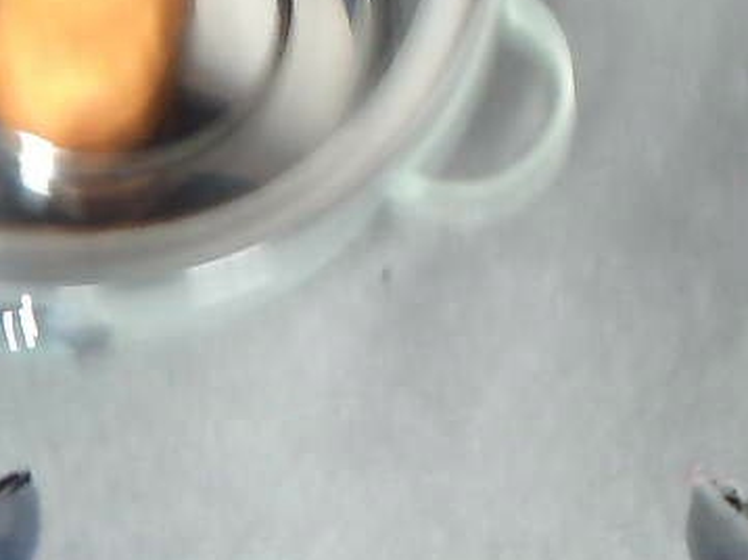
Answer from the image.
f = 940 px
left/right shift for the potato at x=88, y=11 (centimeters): left 9.1
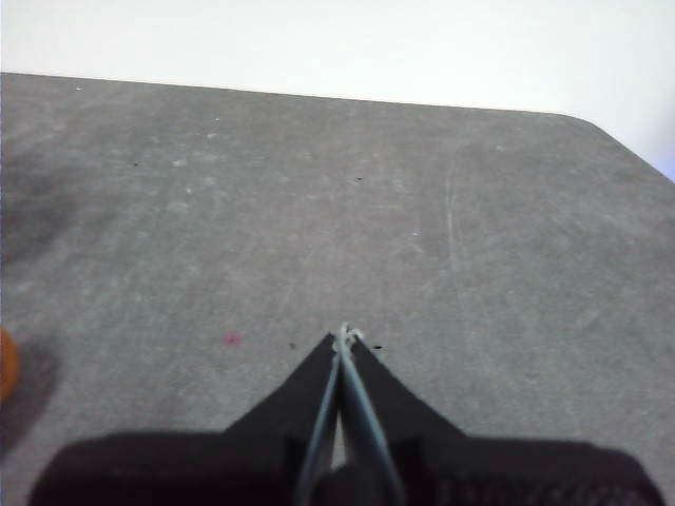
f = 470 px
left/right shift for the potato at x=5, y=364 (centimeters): left 16.4
